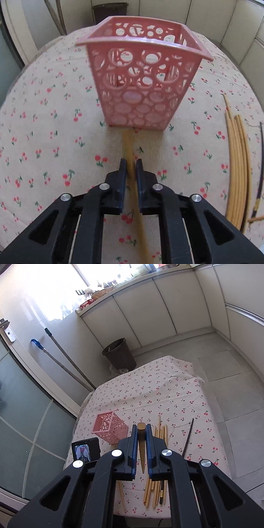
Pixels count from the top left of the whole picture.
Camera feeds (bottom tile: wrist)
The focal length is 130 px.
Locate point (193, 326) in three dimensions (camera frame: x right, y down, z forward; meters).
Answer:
(0.597, -0.709, 1.000)

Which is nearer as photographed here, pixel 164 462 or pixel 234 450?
pixel 164 462

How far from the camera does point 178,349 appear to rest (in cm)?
109.7

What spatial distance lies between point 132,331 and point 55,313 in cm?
77.8

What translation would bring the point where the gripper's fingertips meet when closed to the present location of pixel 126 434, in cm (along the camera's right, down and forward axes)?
(-3.2, 9.4, 29.3)

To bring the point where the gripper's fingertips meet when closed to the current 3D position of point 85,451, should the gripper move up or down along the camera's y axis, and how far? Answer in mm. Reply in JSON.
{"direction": "down", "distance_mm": 96}

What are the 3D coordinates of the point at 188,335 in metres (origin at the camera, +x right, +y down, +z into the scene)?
(0.575, -0.632, 1.095)

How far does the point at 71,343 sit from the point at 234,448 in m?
1.301

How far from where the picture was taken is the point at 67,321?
877 mm

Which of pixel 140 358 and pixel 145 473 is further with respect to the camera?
pixel 140 358

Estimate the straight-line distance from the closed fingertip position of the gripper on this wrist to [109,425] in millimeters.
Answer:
242

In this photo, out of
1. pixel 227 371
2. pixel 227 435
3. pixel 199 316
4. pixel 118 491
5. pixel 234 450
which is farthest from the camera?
pixel 199 316

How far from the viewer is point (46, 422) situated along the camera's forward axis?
491mm

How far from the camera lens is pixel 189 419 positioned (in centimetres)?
34.3

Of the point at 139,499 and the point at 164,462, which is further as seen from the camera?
the point at 139,499

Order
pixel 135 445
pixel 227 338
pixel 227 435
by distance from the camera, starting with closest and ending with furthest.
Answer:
1. pixel 135 445
2. pixel 227 435
3. pixel 227 338

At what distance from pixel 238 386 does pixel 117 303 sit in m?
1.193

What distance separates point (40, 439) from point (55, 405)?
20.9 cm

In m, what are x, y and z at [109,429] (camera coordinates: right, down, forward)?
(-0.064, 0.094, 0.342)

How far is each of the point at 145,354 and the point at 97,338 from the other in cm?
56.0

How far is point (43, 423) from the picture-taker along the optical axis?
0.477m

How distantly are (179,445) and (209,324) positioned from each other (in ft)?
4.126

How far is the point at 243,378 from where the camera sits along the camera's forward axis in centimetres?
54.5

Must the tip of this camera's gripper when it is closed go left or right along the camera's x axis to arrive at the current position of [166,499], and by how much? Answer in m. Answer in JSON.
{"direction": "right", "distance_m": 0.068}

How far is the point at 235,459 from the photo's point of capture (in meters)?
0.349

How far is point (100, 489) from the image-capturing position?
47 mm

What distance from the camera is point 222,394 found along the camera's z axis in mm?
580
